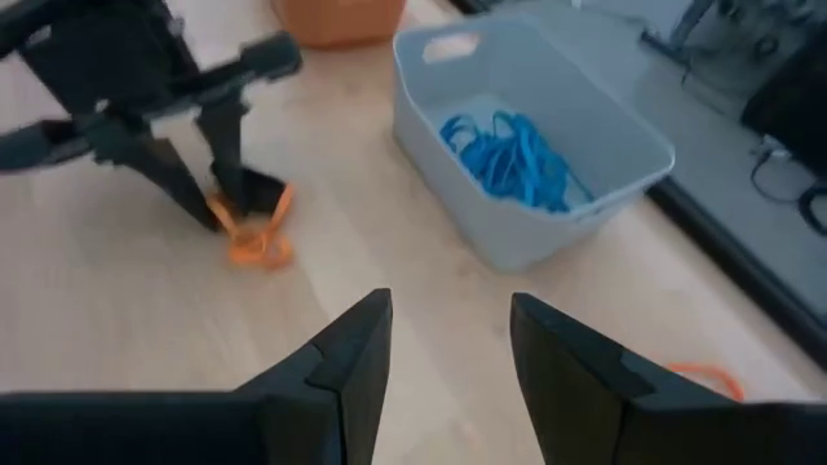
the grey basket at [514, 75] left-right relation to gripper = Right
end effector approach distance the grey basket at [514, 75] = 0.321 m
